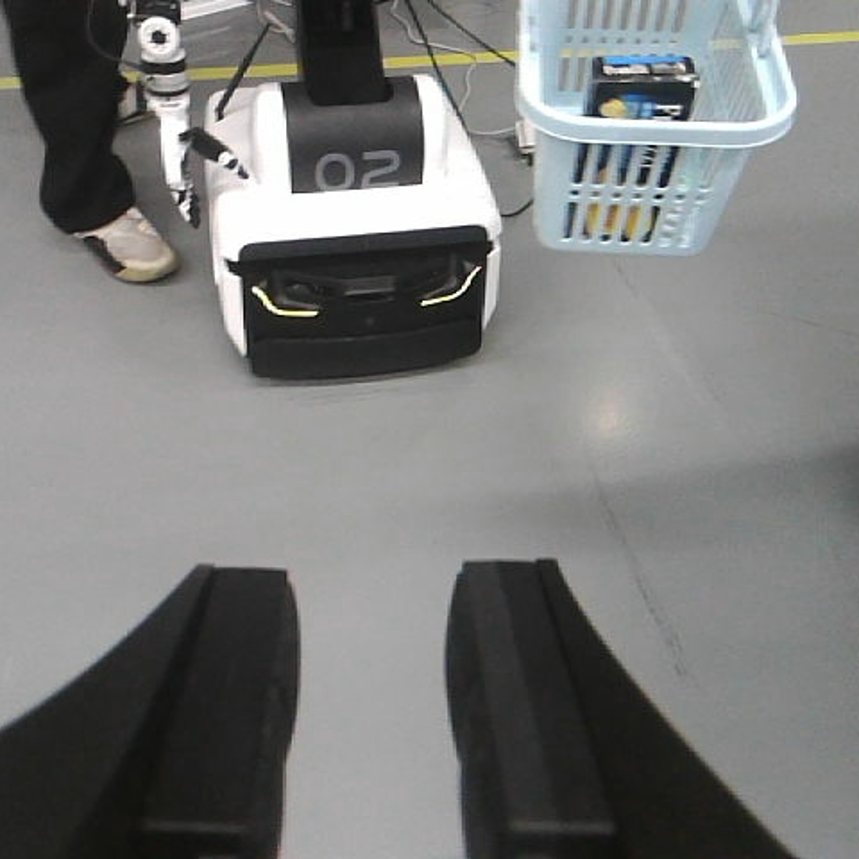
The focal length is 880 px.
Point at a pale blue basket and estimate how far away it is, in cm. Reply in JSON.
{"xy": [611, 210], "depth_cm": 82.7}
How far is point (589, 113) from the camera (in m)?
0.765
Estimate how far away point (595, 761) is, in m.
0.091
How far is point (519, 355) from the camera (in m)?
1.571
